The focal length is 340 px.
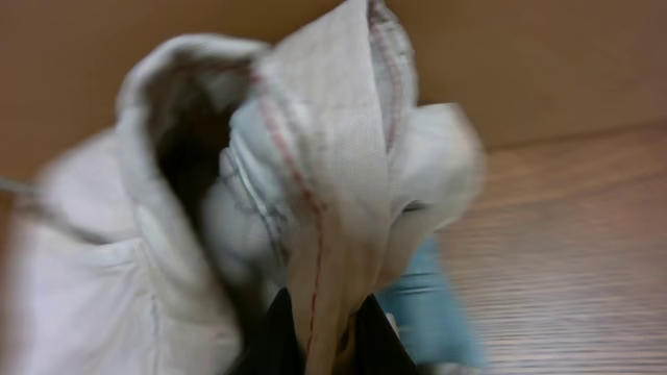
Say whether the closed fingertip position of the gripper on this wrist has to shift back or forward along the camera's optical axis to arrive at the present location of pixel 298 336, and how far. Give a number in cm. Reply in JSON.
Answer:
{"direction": "back", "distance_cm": 2.6}

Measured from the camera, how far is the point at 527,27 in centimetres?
13.9

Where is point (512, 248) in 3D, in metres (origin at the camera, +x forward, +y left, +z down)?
(0.238, -0.125, 0.042)

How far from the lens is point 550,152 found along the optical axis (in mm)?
254

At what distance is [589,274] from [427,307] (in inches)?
4.23

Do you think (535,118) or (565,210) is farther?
(565,210)

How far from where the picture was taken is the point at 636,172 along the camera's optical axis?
0.234 meters

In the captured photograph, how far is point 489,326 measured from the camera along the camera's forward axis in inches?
8.83

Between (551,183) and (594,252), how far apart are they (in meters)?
0.053

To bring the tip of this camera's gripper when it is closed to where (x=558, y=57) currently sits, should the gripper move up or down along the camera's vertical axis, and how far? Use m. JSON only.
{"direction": "up", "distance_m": 0.096}

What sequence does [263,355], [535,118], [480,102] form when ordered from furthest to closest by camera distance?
1. [535,118]
2. [480,102]
3. [263,355]

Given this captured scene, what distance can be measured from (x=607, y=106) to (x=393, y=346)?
226mm

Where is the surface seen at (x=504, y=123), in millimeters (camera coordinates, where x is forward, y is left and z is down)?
(219, -111, -43)

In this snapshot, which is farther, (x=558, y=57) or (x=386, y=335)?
(x=558, y=57)

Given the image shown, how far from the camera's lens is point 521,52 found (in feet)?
0.508

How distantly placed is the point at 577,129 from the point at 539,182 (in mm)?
44

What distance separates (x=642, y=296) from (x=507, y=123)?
135 mm

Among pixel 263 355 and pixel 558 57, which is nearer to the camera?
pixel 263 355

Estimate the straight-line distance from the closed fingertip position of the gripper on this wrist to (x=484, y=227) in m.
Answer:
0.189

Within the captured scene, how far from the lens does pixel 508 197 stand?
25.1 centimetres

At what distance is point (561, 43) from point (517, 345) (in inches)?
7.07

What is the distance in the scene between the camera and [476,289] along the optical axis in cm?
23.4

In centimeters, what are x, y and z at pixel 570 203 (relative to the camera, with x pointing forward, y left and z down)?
(23.8, -16.7, 1.1)

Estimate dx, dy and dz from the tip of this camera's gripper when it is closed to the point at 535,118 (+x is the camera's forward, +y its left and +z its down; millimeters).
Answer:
(120, -129, -79)

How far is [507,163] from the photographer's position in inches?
10.23

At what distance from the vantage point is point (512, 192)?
25.2 cm

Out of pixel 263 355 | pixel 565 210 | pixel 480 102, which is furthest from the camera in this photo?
pixel 565 210
